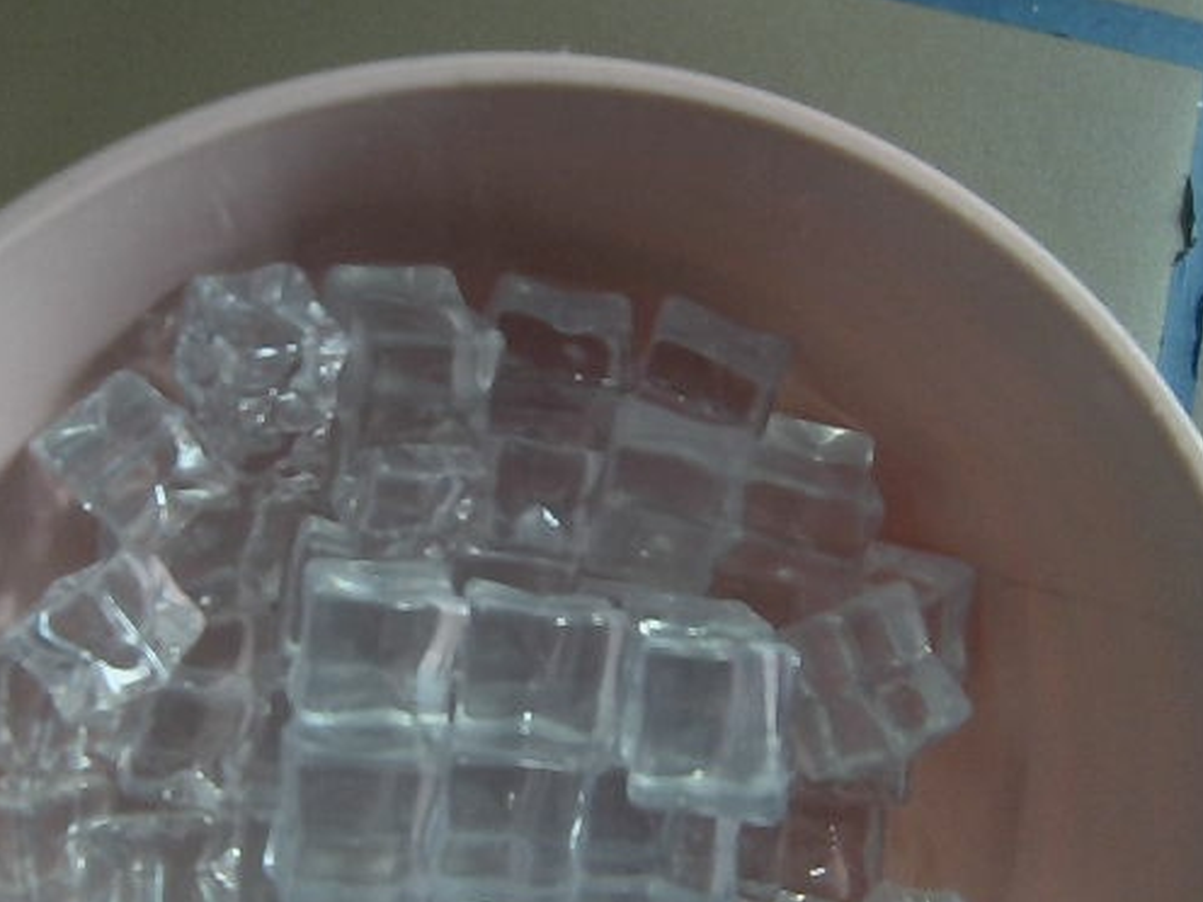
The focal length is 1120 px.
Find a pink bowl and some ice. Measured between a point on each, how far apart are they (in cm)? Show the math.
Pink bowl: pixel (1112, 813), depth ≈ 17.1 cm
Ice: pixel (127, 452), depth ≈ 16.5 cm
Offset in the image plane ≈ 15.8 cm
Depth offset = 17.1 - 16.5 = 0.6 cm
Distance = sqrt(offset in the image plane^2 + depth offset^2) = sqrt(15.8^2 + 0.6^2) = 15.8 cm
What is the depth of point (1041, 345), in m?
0.147
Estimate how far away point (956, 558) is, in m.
0.188
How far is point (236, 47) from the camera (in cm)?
21.3
